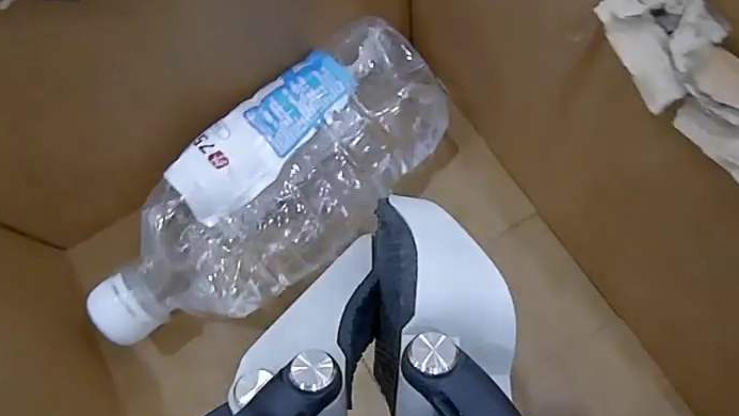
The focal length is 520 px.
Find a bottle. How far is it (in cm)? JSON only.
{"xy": [284, 181], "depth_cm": 21.9}
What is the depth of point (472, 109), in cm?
25.0
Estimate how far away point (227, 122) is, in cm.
22.4
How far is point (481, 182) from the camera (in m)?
0.253
